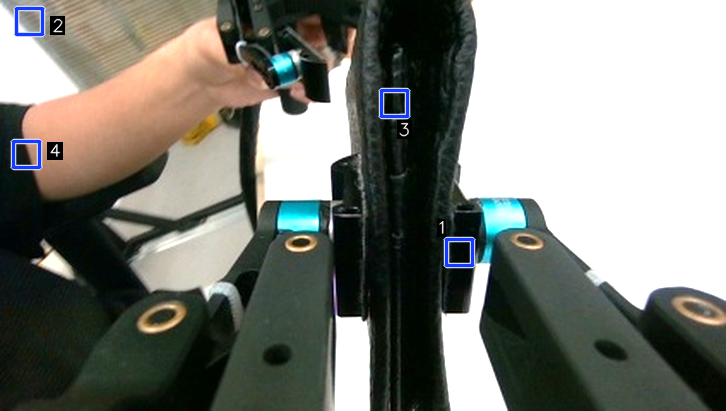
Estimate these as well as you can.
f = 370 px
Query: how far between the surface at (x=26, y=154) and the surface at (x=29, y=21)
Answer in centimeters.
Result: 209.7 cm
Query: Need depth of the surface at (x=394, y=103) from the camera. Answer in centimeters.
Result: 8.0 cm
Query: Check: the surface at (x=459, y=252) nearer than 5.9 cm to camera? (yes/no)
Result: no
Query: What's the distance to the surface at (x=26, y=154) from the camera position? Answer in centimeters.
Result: 35.8 cm
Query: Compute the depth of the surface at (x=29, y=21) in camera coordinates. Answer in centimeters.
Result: 179.2 cm
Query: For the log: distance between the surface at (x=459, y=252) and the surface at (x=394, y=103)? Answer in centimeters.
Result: 3.9 cm
